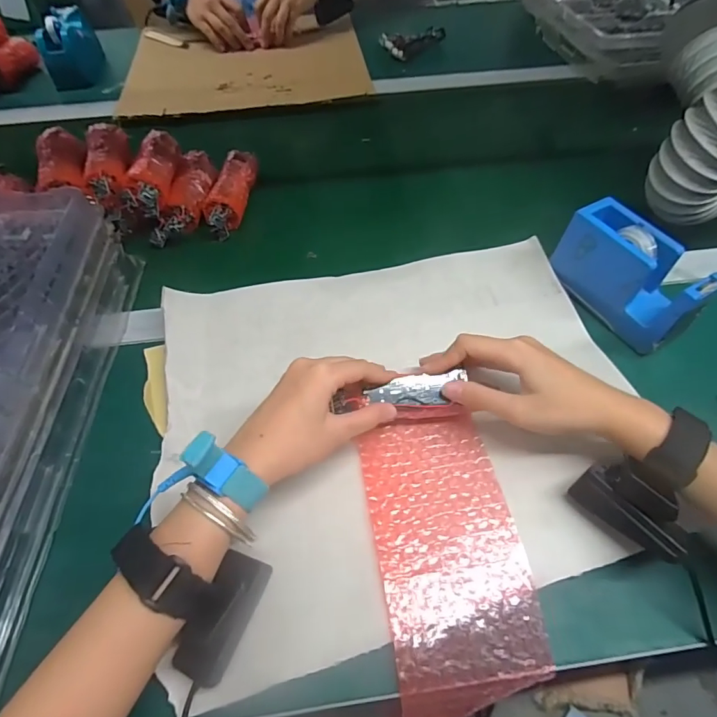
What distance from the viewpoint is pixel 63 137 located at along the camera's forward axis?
51.1 centimetres

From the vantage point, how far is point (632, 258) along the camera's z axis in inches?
15.15

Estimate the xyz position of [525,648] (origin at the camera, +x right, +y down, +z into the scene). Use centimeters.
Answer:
(10.5, 18.3, 28.3)

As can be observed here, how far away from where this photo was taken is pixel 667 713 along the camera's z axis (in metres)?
0.855

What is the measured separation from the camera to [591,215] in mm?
407

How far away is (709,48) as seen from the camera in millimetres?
426

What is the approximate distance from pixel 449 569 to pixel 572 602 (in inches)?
3.26

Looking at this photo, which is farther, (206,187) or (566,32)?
(566,32)

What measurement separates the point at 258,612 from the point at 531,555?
0.187 metres

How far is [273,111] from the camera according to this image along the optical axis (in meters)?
0.674

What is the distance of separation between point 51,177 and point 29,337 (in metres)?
0.240

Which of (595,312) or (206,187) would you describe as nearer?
(595,312)

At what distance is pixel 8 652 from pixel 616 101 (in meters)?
0.906

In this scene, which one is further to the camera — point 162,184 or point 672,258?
point 162,184

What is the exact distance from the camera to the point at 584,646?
285 millimetres

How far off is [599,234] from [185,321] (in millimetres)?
384

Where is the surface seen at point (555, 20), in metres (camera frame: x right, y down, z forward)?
(0.326, -0.559, 0.744)

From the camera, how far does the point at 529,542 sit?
312mm

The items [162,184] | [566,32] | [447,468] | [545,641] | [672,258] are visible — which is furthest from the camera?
[566,32]

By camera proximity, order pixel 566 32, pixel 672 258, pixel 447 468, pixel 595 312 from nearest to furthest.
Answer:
pixel 447 468, pixel 672 258, pixel 595 312, pixel 566 32

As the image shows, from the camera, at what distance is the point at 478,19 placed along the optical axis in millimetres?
831

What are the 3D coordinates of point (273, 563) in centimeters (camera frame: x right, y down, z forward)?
(-5.9, 14.1, 31.0)

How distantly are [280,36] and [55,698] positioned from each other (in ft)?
3.007
